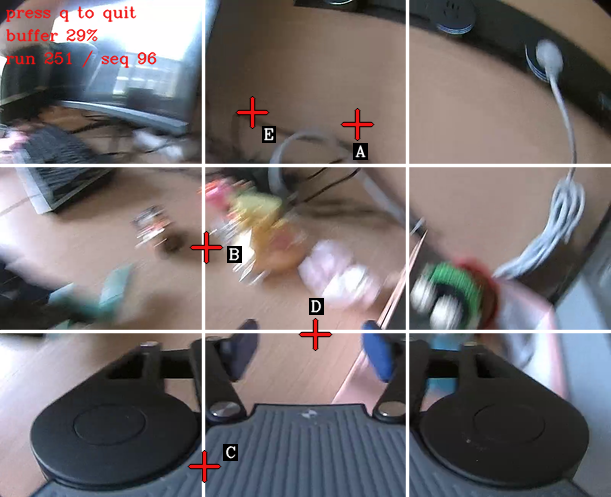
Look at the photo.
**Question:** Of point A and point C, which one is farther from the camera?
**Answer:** point A

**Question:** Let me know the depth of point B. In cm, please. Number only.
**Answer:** 30.8

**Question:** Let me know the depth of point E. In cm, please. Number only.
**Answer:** 43.8

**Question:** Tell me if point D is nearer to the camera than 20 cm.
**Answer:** no

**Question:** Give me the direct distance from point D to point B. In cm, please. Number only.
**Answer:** 15.5

